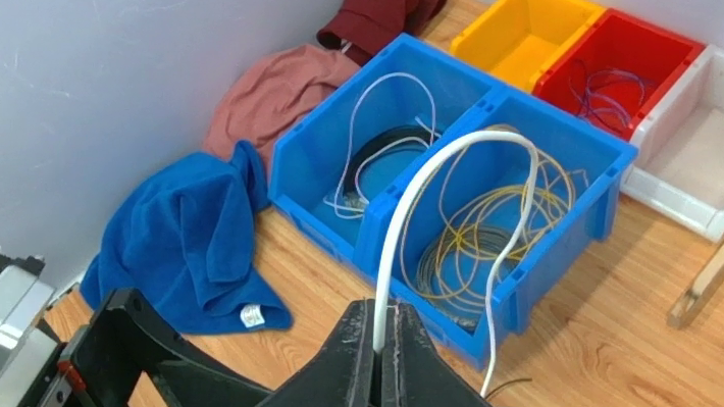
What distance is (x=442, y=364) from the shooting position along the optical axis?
0.099m

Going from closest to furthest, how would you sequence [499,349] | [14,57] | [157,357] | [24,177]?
1. [157,357]
2. [499,349]
3. [14,57]
4. [24,177]

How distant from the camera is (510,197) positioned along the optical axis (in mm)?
723

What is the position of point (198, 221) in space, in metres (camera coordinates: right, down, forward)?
(-0.185, 0.022, 0.750)

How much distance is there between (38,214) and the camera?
2.582 ft

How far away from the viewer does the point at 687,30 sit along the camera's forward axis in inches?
28.03

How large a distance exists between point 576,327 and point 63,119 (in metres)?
0.599

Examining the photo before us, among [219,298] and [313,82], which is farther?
[313,82]

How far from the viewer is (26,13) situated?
0.674m

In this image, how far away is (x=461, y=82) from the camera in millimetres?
724

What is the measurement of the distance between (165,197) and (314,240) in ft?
0.578

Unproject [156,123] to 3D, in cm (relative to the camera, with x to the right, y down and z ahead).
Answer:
(-25.9, -10.0, 84.3)

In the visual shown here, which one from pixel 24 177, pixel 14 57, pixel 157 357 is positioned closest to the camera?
pixel 157 357

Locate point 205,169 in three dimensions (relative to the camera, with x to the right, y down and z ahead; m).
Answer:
(-0.185, -0.039, 0.787)

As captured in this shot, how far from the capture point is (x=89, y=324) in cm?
34.5

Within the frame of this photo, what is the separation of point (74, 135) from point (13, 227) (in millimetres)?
131

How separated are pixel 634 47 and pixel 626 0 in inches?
2.11

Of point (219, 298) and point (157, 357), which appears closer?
point (157, 357)

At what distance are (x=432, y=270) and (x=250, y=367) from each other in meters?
0.216

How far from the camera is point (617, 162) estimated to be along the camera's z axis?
59.7 centimetres

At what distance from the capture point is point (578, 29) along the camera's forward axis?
31.74 inches

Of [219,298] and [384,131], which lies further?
[384,131]

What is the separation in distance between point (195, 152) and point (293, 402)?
85.3 centimetres
